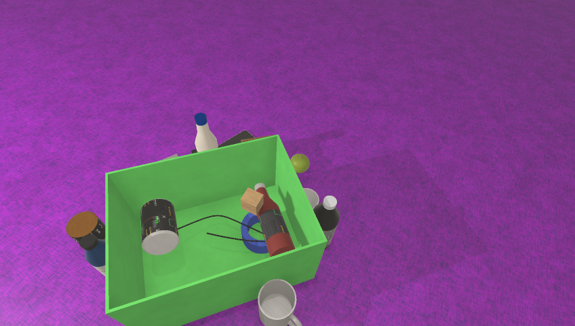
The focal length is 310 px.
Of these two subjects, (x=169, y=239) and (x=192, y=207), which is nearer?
(x=169, y=239)

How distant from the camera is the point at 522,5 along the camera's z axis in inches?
72.22

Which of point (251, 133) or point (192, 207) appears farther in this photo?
point (251, 133)

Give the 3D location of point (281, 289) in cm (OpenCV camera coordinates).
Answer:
(-1.3, 29.3, 71.3)

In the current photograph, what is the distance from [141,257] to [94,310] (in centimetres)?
14.3

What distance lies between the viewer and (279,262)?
23.72 inches

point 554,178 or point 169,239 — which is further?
point 554,178

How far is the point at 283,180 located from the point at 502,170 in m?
0.76

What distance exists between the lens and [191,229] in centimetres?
83.6

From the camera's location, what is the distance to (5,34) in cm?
136.7

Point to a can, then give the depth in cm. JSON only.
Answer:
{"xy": [159, 227], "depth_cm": 64.6}

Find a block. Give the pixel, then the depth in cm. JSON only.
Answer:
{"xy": [252, 201], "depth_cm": 72.3}

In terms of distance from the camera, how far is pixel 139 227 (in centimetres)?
82.3

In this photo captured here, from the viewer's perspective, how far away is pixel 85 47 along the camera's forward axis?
1.34 m

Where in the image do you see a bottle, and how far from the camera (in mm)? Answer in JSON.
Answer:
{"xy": [273, 225], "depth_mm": 725}

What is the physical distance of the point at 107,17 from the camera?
1.50m

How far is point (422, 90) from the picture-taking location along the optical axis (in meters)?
1.27

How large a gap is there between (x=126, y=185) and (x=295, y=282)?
46.2 cm

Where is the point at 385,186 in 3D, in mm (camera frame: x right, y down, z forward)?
(306, 73, 963)

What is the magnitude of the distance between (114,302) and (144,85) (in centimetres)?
89.7
